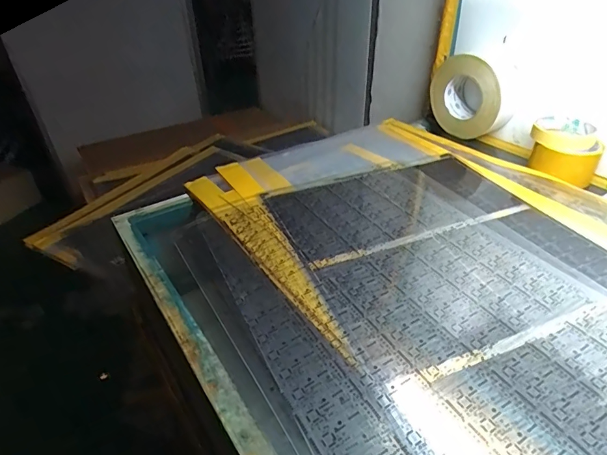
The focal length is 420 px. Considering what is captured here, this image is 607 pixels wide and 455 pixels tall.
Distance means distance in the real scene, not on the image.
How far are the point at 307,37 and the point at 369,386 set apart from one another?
111.0 centimetres

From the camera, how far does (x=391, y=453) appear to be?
0.974ft

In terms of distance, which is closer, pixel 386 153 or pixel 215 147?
pixel 386 153

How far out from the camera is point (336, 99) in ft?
4.114

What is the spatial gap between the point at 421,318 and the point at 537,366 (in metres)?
0.101

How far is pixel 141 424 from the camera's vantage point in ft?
4.212

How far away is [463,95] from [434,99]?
0.052 meters

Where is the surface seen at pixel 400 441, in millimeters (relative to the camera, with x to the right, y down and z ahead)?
(71, 156, 302)

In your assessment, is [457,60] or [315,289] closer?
[315,289]

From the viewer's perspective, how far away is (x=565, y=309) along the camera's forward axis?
15.94 inches

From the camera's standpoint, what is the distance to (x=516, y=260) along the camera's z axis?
468 millimetres

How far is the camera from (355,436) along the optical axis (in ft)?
1.015

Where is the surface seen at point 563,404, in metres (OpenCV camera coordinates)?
(0.202, 0.138, 0.323)

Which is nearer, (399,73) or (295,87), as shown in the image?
(399,73)

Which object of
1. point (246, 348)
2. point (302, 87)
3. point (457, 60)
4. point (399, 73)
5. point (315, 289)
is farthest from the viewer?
point (302, 87)

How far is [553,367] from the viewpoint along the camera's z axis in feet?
1.152

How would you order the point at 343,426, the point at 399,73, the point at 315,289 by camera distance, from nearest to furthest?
the point at 343,426
the point at 315,289
the point at 399,73

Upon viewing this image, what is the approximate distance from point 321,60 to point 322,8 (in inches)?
5.48

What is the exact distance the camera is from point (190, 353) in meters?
0.386

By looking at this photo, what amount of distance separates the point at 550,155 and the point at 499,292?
1.010 ft

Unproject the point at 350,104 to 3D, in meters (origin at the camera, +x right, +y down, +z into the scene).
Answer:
(0.144, -0.373, 1.258)

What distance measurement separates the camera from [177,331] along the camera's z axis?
40.7 cm

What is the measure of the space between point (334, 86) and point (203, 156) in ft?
1.437
